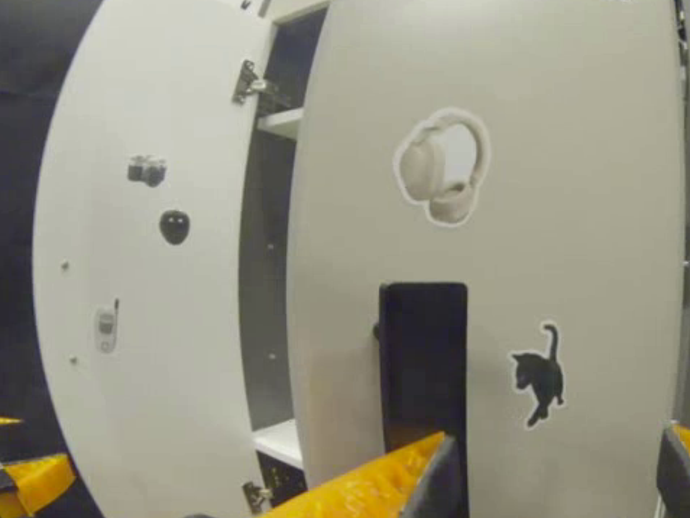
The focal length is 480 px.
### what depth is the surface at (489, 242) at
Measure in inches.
8 in

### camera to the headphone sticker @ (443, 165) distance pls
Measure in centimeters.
19 cm

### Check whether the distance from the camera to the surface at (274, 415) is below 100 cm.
yes

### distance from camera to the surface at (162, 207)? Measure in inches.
19 in

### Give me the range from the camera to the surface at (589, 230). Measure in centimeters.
22 cm

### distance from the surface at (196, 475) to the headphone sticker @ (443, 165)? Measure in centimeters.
50 cm

